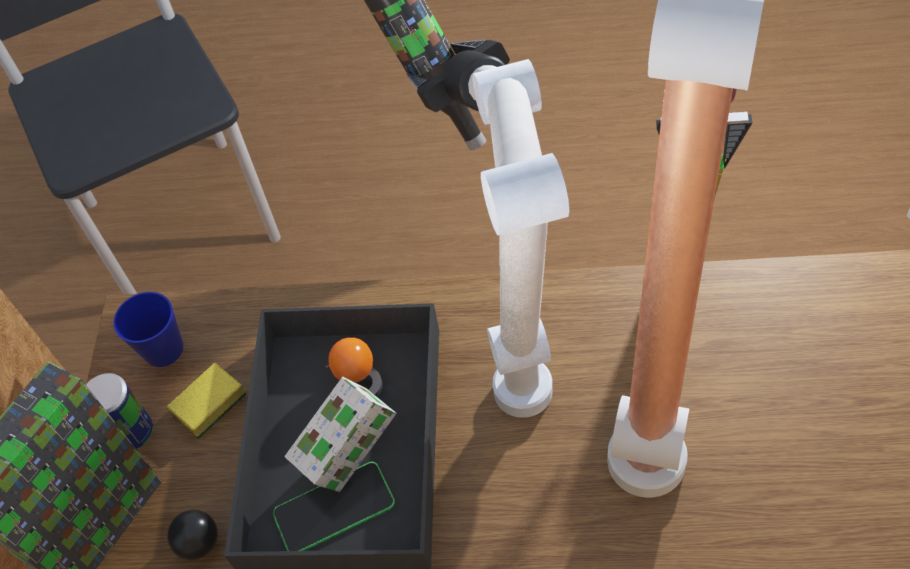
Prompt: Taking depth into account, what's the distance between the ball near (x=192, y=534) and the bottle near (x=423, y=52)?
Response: The distance separating the ball near (x=192, y=534) and the bottle near (x=423, y=52) is roughly 0.74 m.

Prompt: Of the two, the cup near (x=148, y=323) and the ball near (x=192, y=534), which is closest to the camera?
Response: The cup near (x=148, y=323) and the ball near (x=192, y=534) differ in depth, and the closer of them is the ball.

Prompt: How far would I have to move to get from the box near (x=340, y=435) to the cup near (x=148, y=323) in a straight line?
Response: Between the box near (x=340, y=435) and the cup near (x=148, y=323), the distance is 0.41 m.

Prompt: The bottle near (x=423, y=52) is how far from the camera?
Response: From the viewpoint of this photo, the bottle near (x=423, y=52) is 1.54 m away.

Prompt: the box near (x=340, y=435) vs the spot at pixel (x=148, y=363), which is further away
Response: Of the box near (x=340, y=435) and the spot at pixel (x=148, y=363), the one with the larger depth is the spot at pixel (x=148, y=363).

